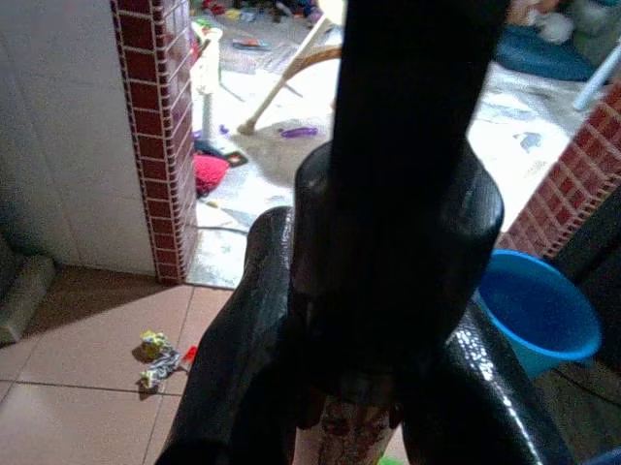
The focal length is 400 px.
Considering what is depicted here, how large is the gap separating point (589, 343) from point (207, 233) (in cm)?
91.6

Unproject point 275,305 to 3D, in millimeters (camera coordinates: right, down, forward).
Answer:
(-7, 12, 65)

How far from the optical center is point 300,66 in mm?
1292

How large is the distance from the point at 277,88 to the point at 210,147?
12.09 inches

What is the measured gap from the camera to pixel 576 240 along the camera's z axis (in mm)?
888

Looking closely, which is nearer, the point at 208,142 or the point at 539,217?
the point at 539,217

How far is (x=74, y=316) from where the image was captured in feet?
2.830

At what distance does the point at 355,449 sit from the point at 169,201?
0.780 meters

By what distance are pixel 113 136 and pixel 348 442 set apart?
75.1 centimetres

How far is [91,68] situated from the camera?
0.616 m

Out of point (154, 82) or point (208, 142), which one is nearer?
point (154, 82)

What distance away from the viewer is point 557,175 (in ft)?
3.061

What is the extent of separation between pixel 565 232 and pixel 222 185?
3.105ft

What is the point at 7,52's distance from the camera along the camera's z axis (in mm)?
607

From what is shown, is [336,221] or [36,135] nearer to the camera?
[336,221]

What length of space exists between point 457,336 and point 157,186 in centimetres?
78.4

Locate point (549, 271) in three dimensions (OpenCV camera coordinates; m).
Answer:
(0.525, 0.093, 0.884)

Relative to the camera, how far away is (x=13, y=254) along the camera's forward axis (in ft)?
2.694

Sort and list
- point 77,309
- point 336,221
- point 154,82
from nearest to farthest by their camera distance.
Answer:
point 336,221
point 154,82
point 77,309

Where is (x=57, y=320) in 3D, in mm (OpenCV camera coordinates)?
(-565, 196, 852)

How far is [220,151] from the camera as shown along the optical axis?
1.329 m

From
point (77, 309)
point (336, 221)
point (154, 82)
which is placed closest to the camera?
point (336, 221)

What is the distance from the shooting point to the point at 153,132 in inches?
26.90
